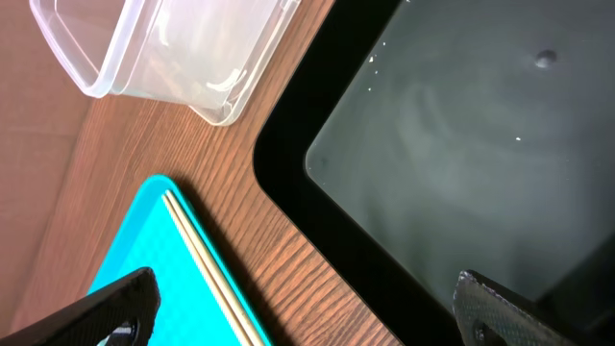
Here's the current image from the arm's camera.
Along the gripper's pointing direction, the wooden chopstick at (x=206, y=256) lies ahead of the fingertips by 14 centimeters.
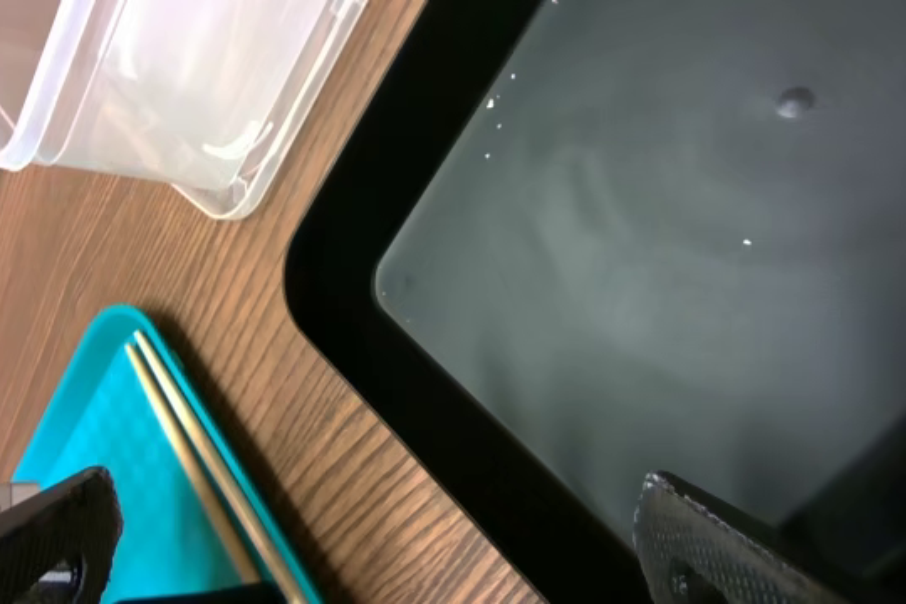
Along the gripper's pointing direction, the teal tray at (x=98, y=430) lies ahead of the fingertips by 19 centimeters.
